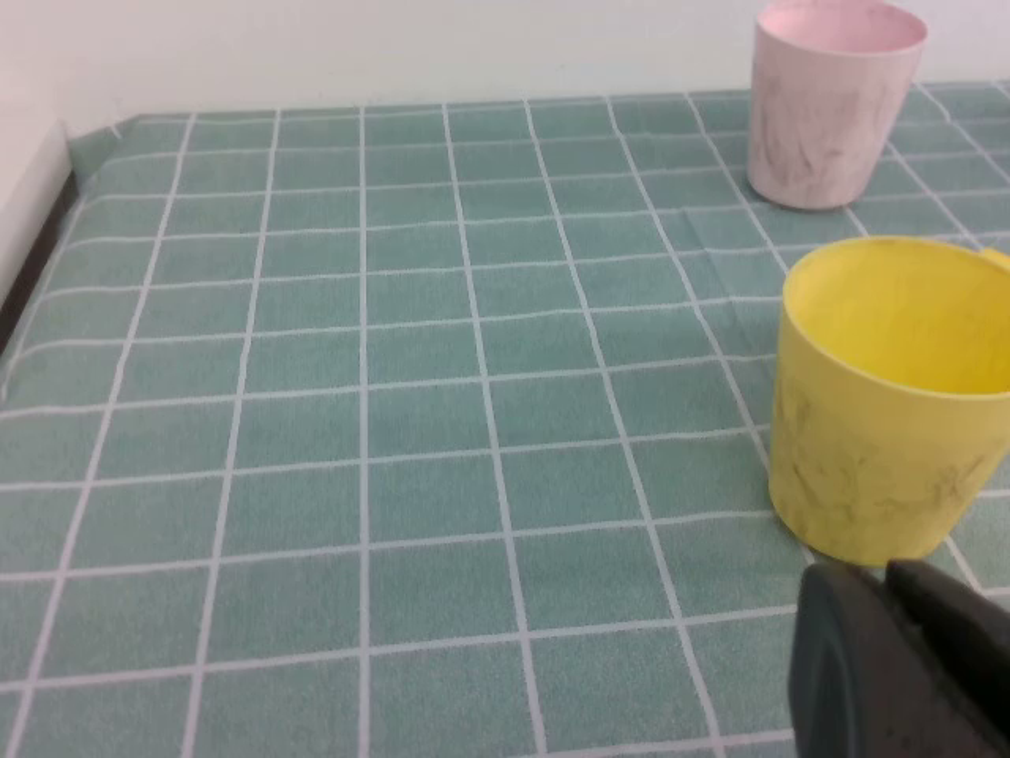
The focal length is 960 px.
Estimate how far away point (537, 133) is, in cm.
57.2
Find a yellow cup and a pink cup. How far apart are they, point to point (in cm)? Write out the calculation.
Yellow cup: at (894, 397), depth ≈ 25.9 cm
Pink cup: at (829, 100), depth ≈ 45.0 cm
Offset across the image ≈ 14.4 cm
Depth offset = 45.0 − 25.9 = 19.1 cm
Straight-line distance = √(offset across the image² + depth offset²) = √(14.4² + 19.1²) = 23.9 cm
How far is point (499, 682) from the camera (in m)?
0.290
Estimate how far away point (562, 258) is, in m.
0.469
